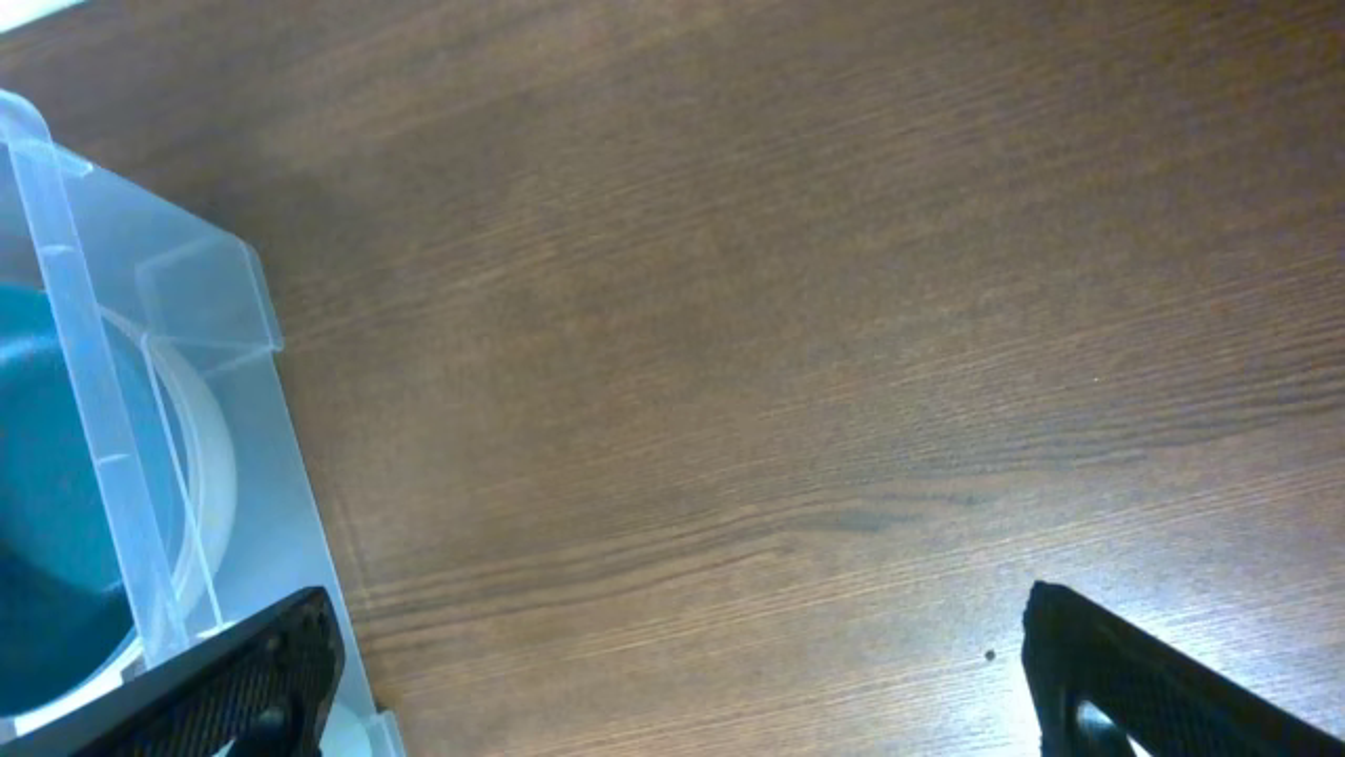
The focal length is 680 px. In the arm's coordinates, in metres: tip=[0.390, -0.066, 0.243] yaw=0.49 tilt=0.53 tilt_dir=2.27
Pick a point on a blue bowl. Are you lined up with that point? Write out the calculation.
Blue bowl: at (64, 598)
Where the gripper would land: (727, 490)
Gap right in the picture ≈ -0.350 m
Gap up in the picture ≈ -0.063 m
Picture right, in the arm's axes = (cos(yaw), sin(yaw)) = (cos(0.49), sin(0.49)) = (0.882, 0.471)
Picture up, in the arm's axes = (-sin(yaw), cos(yaw)) = (-0.471, 0.882)
Move = gap right × picture right + gap up × picture up = -0.350 × (0.882, 0.471) + (-0.063) × (-0.471, 0.882) = (-0.279, -0.220) m
New position = tip + move = (0.390, -0.066) + (-0.279, -0.220) = (0.111, -0.286) m
Length of the move = √((-0.279)² + (-0.220)²) = 0.355 m
Lined up (within 0.02 m)? 0.355 ≥ 0.02, so no
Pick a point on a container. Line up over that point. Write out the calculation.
Container: at (148, 280)
Where the gripper would land: (727, 490)
Gap right in the picture ≈ -0.255 m
Gap up in the picture ≈ 0.093 m
Picture right, in the arm's axes = (cos(yaw), sin(yaw)) = (cos(0.49), sin(0.49)) = (0.882, 0.471)
Picture up, in the arm's axes = (-sin(yaw), cos(yaw)) = (-0.471, 0.882)
Move = gap right × picture right + gap up × picture up = -0.255 × (0.882, 0.471) + 0.093 × (-0.471, 0.882) = (-0.269, -0.038) m
New position = tip + move = (0.390, -0.066) + (-0.269, -0.038) = (0.121, -0.104) m
Length of the move = √((-0.269)² + (-0.038)²) = 0.272 m
Lined up before moving (within 0.02 m)? 0.272 ≥ 0.02, so no
